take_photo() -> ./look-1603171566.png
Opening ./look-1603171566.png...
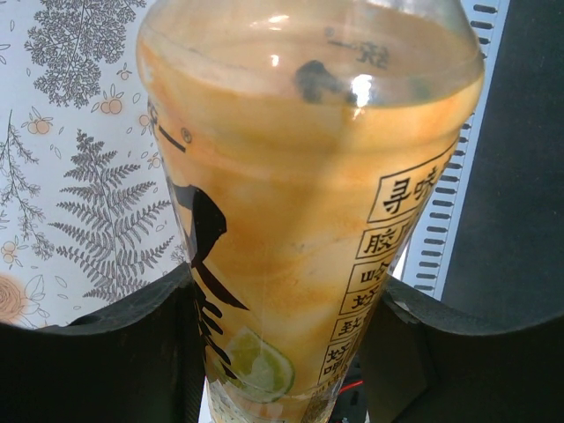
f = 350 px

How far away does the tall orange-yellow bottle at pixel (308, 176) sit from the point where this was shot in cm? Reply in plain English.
The distance from the camera to the tall orange-yellow bottle at pixel (308, 176) is 5.4 centimetres.

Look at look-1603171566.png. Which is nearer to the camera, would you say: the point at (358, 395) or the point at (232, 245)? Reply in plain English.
Of the point at (358, 395) and the point at (232, 245), the lower depth value goes to the point at (232, 245).

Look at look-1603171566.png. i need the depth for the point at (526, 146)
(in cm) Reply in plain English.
From the lens, the point at (526, 146) is about 28.8 centimetres away.

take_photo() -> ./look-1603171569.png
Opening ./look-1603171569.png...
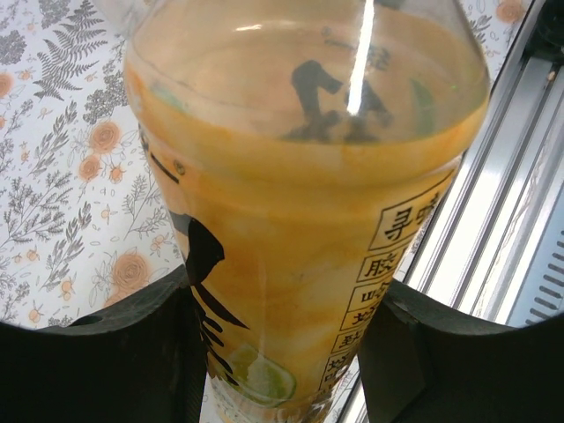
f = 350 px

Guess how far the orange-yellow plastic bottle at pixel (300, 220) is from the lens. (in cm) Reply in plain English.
The distance between the lens and the orange-yellow plastic bottle at pixel (300, 220) is 5.8 centimetres.

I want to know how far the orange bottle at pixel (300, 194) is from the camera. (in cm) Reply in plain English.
The depth of the orange bottle at pixel (300, 194) is 5.6 centimetres.

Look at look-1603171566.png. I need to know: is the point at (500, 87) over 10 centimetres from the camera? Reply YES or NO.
YES

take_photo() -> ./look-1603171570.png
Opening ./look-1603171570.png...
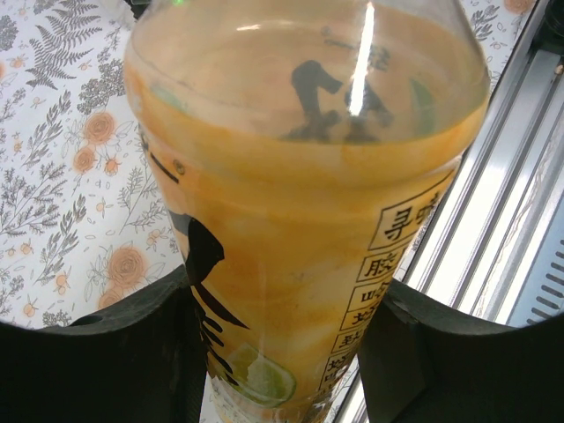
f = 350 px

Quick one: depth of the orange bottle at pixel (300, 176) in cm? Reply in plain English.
From where the picture was taken, the orange bottle at pixel (300, 176) is about 5.4 centimetres away.

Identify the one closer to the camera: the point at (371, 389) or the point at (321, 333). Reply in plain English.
Comparing the point at (371, 389) and the point at (321, 333), the smaller distance from the camera belongs to the point at (321, 333).

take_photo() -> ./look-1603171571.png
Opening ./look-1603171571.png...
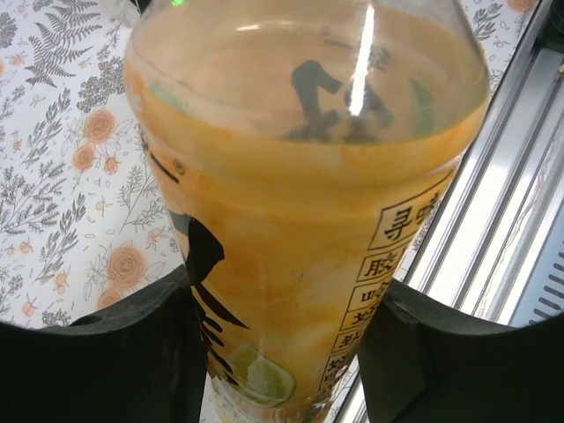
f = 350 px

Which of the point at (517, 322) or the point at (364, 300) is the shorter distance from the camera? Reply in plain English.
In this photo, of the point at (517, 322) and the point at (364, 300), the one closer to the camera is the point at (364, 300).

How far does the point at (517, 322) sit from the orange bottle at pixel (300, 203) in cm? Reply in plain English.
The distance of the orange bottle at pixel (300, 203) from the point at (517, 322) is about 33.0 centimetres.

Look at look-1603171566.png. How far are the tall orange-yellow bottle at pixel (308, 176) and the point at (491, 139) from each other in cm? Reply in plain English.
The actual distance between the tall orange-yellow bottle at pixel (308, 176) and the point at (491, 139) is close to 29.5 centimetres.

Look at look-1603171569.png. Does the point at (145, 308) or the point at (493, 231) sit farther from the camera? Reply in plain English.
Of the point at (145, 308) and the point at (493, 231), the more remote from the camera is the point at (493, 231).

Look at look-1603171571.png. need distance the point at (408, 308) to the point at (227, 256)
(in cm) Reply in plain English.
The 3D distance between the point at (408, 308) and the point at (227, 256) comes to 4.6 centimetres.

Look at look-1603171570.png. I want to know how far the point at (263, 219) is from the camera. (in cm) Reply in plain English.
By my estimate, the point at (263, 219) is 5.8 centimetres from the camera.

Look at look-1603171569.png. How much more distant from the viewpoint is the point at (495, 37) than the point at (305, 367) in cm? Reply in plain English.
Subtracting the depth of the point at (305, 367) from that of the point at (495, 37) gives 27.7 centimetres.

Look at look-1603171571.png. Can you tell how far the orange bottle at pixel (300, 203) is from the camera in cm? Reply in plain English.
The camera is separated from the orange bottle at pixel (300, 203) by 5.6 centimetres.

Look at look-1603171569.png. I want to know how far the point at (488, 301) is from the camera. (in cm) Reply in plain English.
Along the camera's viewing axis, the point at (488, 301) is 30.9 centimetres out.

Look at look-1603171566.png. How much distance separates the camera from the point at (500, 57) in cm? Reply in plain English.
The point at (500, 57) is at a depth of 27.4 centimetres.

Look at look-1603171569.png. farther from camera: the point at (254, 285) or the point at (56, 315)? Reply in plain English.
When the point at (254, 285) and the point at (56, 315) are compared by camera distance, the farther is the point at (56, 315).

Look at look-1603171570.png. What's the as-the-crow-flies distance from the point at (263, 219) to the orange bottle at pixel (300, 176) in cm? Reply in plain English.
The estimated distance from the orange bottle at pixel (300, 176) to the point at (263, 219) is 1.0 centimetres.

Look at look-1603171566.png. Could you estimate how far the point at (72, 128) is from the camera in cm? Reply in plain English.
The point at (72, 128) lies at roughly 27.0 centimetres from the camera.

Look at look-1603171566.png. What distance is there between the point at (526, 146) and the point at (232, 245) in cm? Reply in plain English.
The real-world distance between the point at (526, 146) and the point at (232, 245) is approximately 31.8 centimetres.

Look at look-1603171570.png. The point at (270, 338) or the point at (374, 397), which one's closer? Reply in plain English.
Out of the point at (374, 397) and the point at (270, 338), closest to the camera is the point at (270, 338).

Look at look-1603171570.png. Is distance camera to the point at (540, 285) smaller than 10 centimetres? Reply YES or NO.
NO

